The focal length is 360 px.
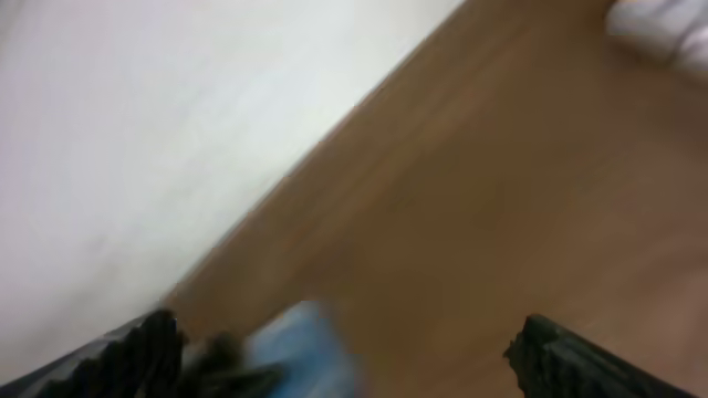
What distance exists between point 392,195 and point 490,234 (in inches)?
5.50

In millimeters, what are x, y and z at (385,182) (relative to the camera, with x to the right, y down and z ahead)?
(48, -21, 501)

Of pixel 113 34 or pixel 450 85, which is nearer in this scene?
pixel 113 34

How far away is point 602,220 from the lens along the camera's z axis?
35.2 centimetres

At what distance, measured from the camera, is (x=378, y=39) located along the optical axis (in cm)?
50.5

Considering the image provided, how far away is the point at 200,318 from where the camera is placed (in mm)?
608

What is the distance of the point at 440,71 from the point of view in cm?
51.2

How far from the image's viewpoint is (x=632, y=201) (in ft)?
1.127

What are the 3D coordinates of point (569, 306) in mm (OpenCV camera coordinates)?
(210, 105, 343)

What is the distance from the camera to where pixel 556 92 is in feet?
1.365

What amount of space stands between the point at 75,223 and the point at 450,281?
0.492 meters

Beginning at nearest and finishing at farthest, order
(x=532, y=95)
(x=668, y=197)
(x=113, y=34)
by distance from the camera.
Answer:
(x=668, y=197)
(x=113, y=34)
(x=532, y=95)

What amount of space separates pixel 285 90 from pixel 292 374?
0.355 m

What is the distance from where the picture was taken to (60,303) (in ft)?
1.834

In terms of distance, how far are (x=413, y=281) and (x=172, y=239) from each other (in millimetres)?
392

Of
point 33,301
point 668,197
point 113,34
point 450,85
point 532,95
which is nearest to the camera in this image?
point 668,197

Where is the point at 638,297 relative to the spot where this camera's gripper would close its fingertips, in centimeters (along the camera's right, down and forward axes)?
(25.8, 5.5, 22.4)

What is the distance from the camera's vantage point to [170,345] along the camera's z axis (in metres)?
0.091

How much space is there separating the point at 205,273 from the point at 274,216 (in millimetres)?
177

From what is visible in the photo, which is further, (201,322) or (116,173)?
(201,322)

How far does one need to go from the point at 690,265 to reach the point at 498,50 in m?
0.320

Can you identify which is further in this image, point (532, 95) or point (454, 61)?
point (454, 61)

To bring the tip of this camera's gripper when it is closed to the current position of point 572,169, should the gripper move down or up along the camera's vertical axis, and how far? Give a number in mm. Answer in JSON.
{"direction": "up", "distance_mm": 65}

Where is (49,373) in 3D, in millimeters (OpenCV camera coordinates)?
(-52, 30, 61)

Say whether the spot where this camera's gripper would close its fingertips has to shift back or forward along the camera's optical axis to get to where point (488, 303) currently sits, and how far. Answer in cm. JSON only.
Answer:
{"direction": "forward", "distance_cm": 28.7}

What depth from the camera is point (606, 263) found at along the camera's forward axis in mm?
338

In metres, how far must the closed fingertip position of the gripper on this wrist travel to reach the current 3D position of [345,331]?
0.388
